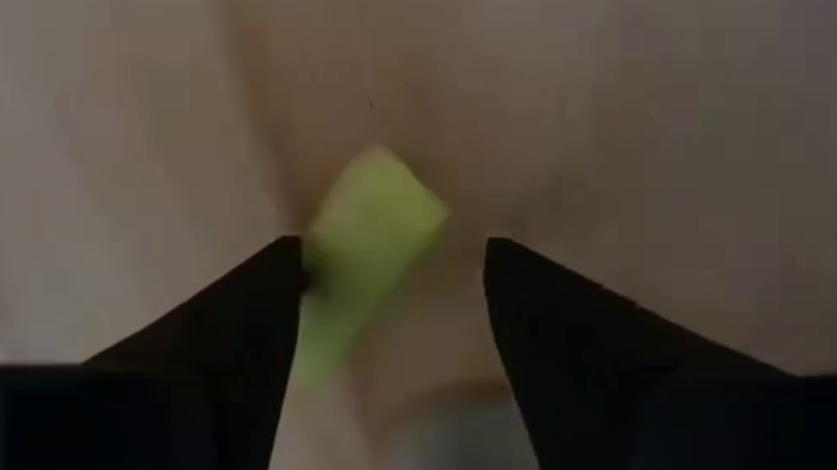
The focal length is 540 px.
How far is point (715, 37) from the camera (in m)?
0.096
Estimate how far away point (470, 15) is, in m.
0.095
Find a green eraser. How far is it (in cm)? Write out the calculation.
Location: (378, 221)
Opposite edges: (304, 238), (383, 297)
Size in the image = √((383 - 304)² + (297 - 238)²) = 99 px
Real size ≈ 2.1 cm
Depth = focal length · real size / size in the image = 540 · 2.1 / 99 = 11.5 cm
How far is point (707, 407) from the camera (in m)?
0.051
